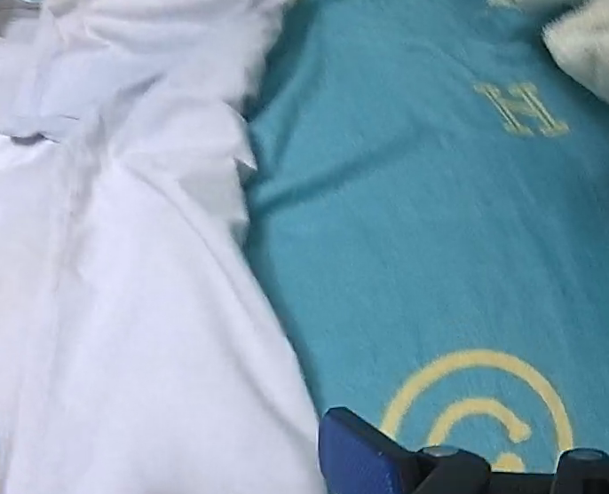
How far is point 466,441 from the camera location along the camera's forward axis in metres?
0.226

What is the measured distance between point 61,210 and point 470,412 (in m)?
0.211

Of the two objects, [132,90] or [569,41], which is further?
[132,90]

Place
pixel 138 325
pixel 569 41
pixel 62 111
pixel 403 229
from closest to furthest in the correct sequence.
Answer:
pixel 569 41
pixel 138 325
pixel 403 229
pixel 62 111

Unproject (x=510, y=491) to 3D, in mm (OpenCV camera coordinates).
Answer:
(32, 35, 90)

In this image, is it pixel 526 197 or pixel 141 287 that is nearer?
pixel 141 287

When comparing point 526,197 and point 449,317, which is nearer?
point 449,317

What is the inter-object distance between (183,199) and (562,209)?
0.593 feet

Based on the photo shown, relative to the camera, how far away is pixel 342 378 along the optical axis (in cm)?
24.9

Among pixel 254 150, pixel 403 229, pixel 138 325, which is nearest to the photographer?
pixel 138 325

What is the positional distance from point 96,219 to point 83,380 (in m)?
0.090

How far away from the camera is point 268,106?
0.365m

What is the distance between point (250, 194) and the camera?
12.46 inches

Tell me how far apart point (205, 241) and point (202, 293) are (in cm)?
2.2

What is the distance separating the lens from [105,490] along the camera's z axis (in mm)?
214

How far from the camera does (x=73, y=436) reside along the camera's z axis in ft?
0.758

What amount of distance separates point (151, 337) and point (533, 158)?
0.213 meters

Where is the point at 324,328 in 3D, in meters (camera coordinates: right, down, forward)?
(0.008, 0.033, 0.266)

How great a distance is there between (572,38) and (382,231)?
122 mm

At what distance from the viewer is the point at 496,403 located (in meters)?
0.235

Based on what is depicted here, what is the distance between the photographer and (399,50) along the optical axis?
0.403 metres

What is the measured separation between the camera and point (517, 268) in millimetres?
281

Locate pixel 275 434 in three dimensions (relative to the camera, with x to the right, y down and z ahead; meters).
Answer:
(-0.009, 0.064, 0.222)
